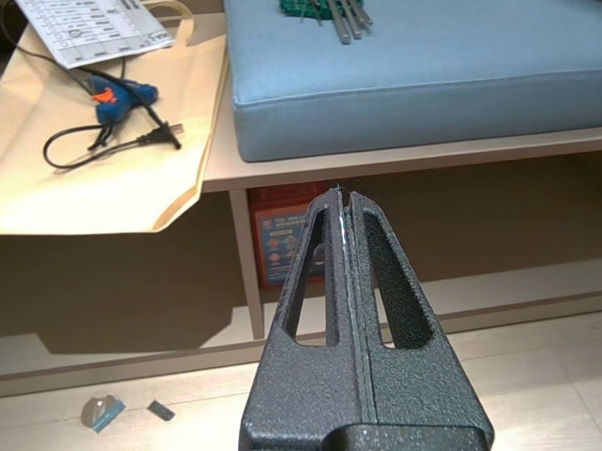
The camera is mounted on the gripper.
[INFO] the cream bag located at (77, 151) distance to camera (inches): 22
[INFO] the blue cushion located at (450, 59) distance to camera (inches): 21
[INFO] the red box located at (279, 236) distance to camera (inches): 30
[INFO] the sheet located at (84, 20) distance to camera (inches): 27
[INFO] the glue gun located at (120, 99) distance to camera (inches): 23
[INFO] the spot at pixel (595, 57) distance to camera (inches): 21
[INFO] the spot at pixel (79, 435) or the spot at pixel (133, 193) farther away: spot at pixel (79, 435)
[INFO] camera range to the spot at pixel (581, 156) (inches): 41
